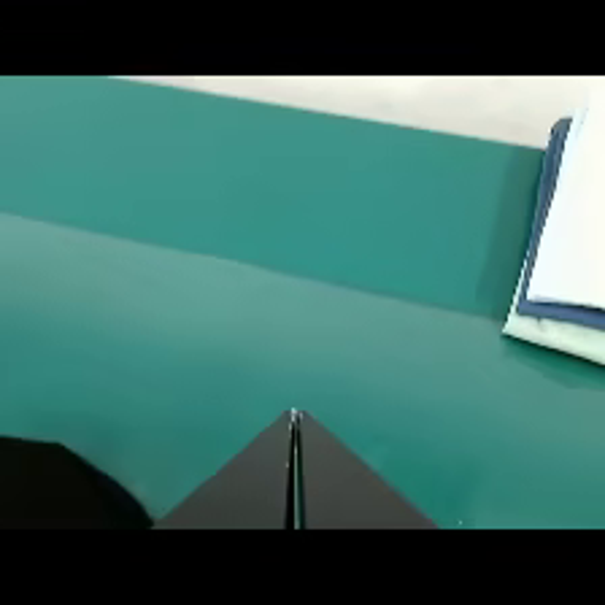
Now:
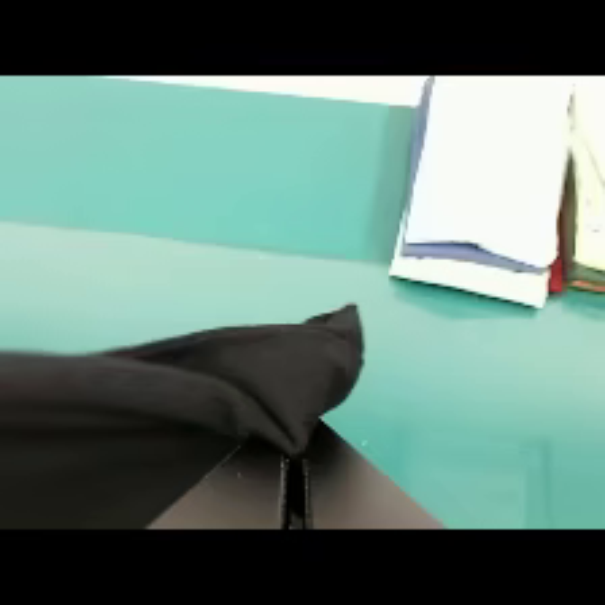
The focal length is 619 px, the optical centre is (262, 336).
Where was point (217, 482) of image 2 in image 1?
on the gripper
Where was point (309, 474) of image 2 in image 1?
on the gripper
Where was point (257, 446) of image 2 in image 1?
on the gripper
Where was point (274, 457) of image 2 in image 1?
on the gripper
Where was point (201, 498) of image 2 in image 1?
on the gripper
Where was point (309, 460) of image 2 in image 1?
on the gripper
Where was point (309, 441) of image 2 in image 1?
on the gripper
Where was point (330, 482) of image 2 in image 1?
on the gripper
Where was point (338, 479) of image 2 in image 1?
on the gripper
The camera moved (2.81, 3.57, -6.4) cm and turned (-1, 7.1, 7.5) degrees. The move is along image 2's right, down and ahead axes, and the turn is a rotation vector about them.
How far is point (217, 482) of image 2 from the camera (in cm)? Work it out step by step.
Same point in image 1: it moves with the camera, so can't triangulate
Depth ~ 12.1 cm
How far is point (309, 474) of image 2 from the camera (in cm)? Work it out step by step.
Same point in image 1: it moves with the camera, so can't triangulate
Depth ~ 13.1 cm
